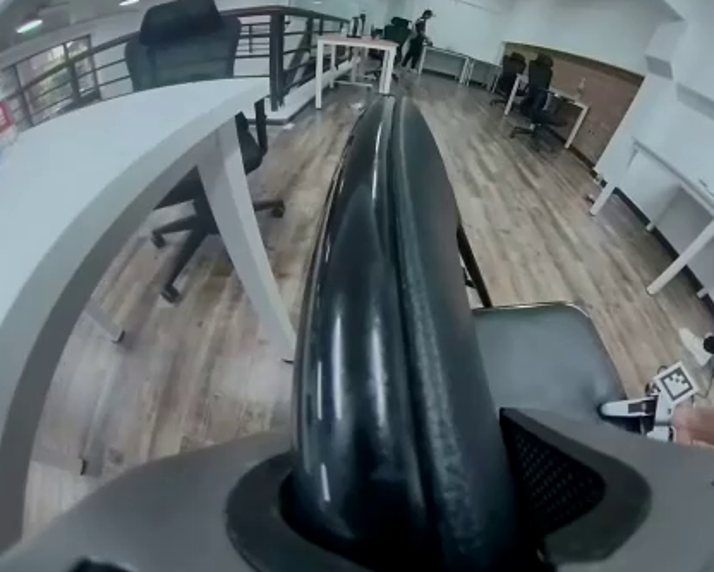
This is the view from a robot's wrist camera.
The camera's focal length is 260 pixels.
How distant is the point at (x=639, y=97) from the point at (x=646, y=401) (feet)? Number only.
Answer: 11.8
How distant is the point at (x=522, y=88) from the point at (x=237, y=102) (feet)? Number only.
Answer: 17.7
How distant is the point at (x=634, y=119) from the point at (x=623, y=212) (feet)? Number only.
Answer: 3.9
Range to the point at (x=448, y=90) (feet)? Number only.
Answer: 14.3
